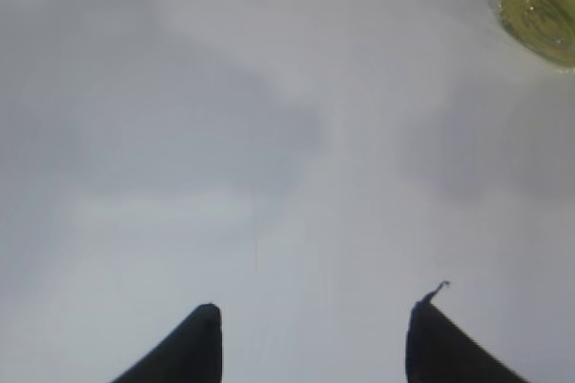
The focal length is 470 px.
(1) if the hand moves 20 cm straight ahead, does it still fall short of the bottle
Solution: no
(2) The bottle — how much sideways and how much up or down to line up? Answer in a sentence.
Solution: The offset is 11.9 cm to the right and 7.2 cm up.
